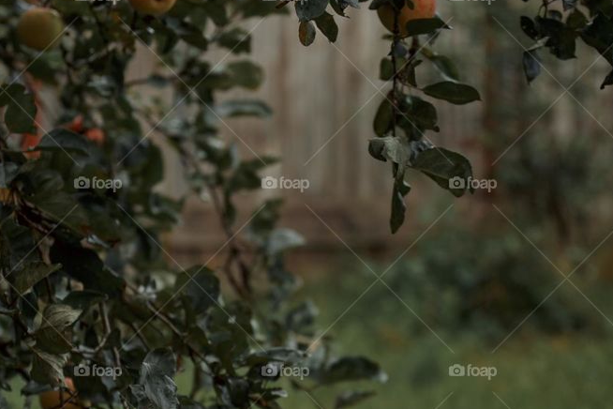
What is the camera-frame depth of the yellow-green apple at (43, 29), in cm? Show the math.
Edges: (16, 29), (64, 29)
Physical size parallel to the image plane: about 8.8 cm
Size in pixels = 64 - 16 = 48 px
Focal length: about 1090 px
Distance = focal length * physical size / size in pixels = 1090 * 8.8 / 48 = 199.8 cm
